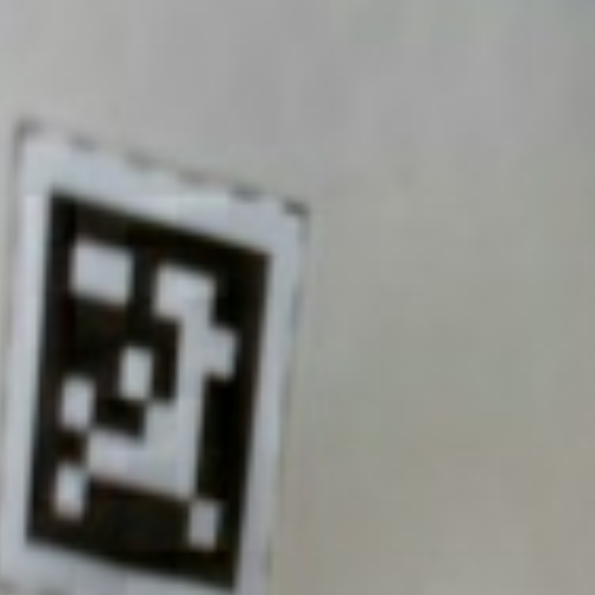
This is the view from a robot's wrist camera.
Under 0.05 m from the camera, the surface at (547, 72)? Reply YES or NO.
NO

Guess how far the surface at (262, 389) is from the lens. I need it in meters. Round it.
0.09 m

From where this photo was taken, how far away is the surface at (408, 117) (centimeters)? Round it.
9 cm

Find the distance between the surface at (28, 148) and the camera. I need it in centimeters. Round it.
8 cm

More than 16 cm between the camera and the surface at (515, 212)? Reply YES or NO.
NO

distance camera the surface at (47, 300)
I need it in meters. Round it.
0.09 m

